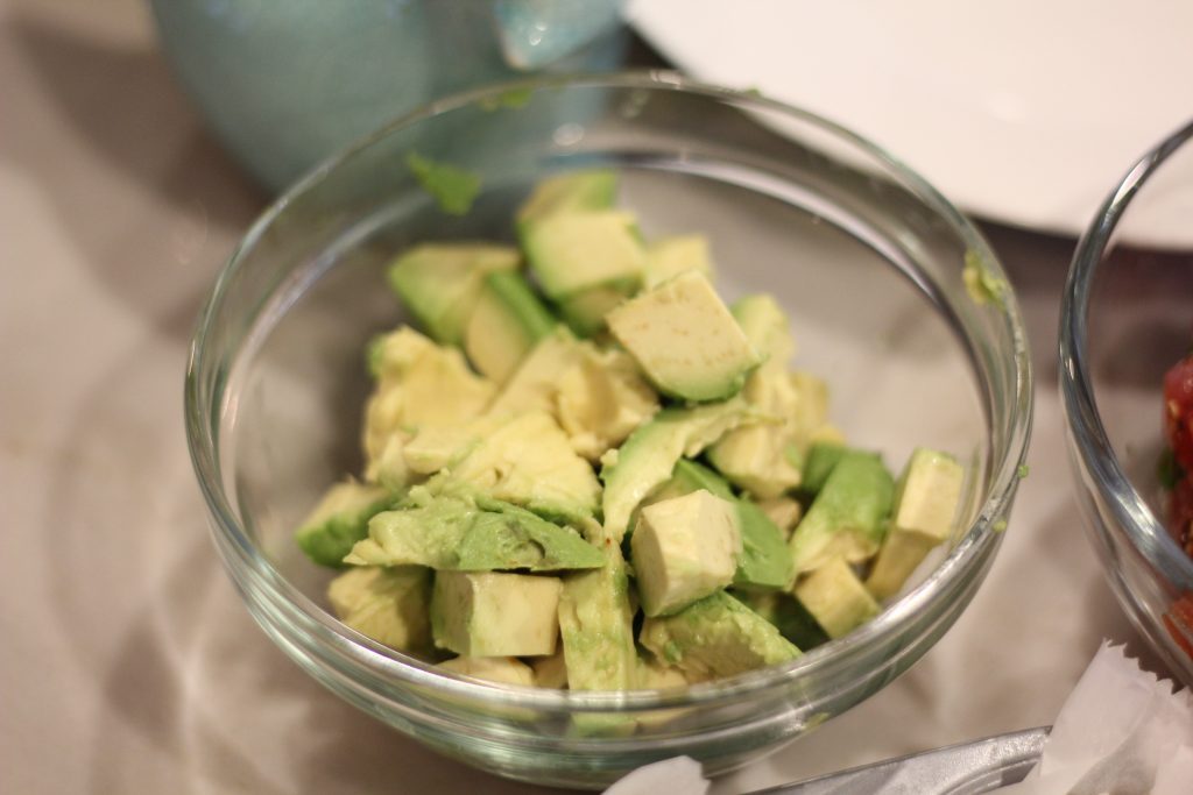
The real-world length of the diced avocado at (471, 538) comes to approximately 38 mm.
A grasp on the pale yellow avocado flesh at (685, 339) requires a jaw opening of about 25 mm.
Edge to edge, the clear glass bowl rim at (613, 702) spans 138 mm.
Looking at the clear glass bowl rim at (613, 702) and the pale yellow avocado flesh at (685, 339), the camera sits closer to the clear glass bowl rim.
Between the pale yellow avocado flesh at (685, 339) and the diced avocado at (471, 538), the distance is 55 mm.
